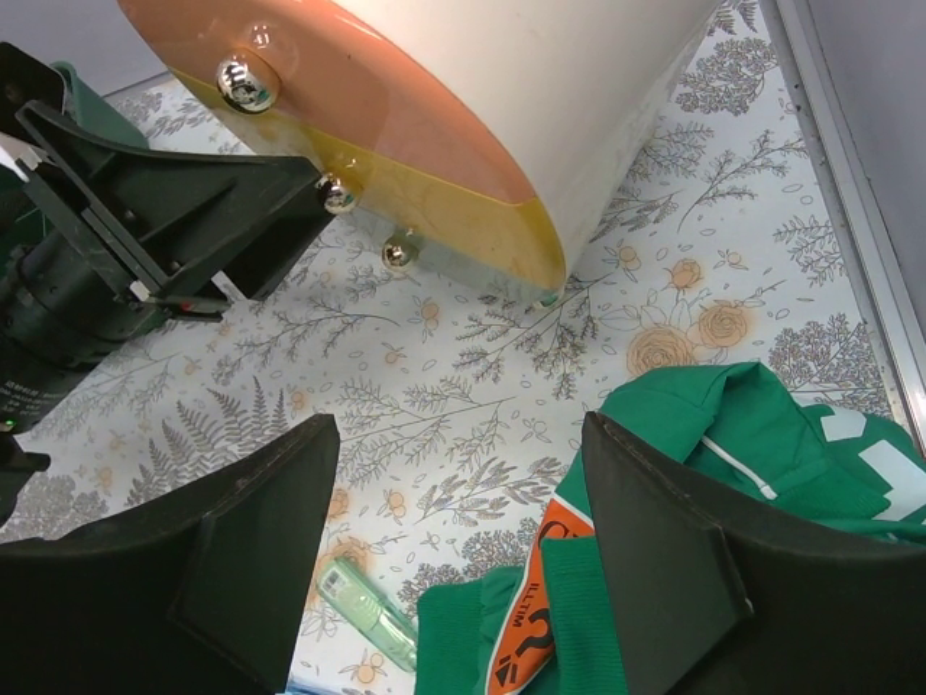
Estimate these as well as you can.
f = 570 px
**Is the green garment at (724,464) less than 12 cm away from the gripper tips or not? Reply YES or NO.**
NO

